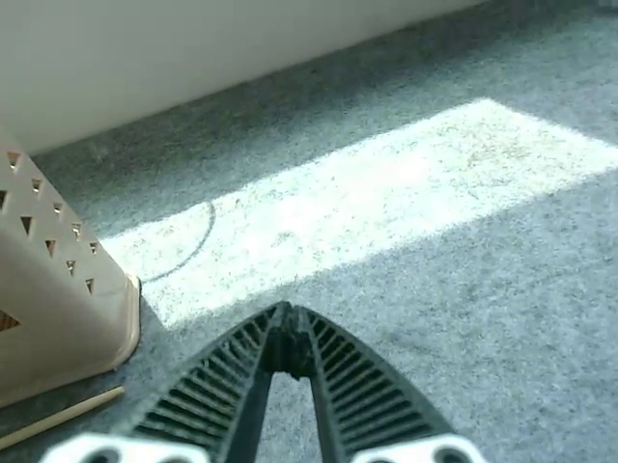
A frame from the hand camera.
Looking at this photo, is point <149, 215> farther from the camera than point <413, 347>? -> yes
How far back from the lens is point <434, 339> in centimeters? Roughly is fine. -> I'd estimate 22 centimeters.
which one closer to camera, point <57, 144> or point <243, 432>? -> Point <243, 432> is nearer the lens.
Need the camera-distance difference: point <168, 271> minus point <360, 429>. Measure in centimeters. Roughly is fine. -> Point <168, 271> sits 20 centimeters further back.
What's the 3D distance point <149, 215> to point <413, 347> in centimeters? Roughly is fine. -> ~22 centimeters
